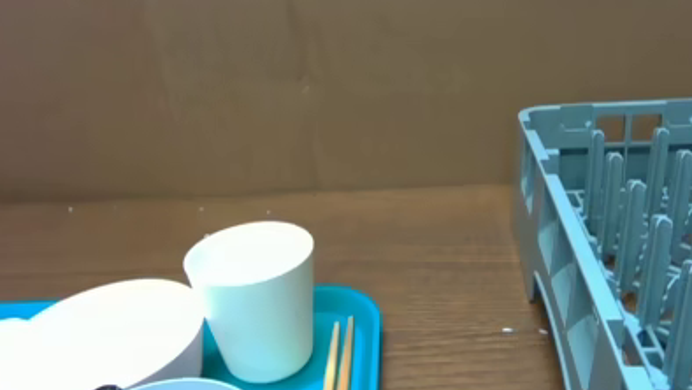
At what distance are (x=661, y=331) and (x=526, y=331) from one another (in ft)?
0.286

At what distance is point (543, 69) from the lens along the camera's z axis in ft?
1.831

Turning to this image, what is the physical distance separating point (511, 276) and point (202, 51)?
387 millimetres

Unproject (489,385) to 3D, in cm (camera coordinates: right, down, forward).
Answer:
(8.9, 11.8, 34.2)

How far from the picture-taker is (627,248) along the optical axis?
1.254 feet

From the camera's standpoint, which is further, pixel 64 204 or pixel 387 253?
pixel 64 204

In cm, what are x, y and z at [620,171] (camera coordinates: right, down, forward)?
(21.1, -1.8, 41.7)

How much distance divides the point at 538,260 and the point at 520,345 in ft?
0.199

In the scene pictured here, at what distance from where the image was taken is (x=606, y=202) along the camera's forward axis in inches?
16.77

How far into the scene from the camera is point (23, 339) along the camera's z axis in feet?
1.185

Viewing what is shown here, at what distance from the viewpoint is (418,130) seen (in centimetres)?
60.5

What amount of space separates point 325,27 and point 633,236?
1.163 ft

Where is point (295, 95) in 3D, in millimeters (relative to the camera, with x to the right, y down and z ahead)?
(-50, -104, 611)

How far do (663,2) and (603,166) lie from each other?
0.639 feet

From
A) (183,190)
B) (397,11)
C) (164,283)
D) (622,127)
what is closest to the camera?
(164,283)

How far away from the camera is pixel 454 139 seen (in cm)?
60.2

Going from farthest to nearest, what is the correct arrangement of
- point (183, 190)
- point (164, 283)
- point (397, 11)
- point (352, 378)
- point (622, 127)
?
point (183, 190), point (397, 11), point (622, 127), point (164, 283), point (352, 378)

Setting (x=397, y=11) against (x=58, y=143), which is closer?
(x=397, y=11)

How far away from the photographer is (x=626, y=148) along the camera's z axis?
1.580 ft

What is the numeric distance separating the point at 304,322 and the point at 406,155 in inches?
11.72

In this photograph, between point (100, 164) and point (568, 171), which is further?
point (100, 164)

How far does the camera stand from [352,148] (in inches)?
24.60

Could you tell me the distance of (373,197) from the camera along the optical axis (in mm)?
622
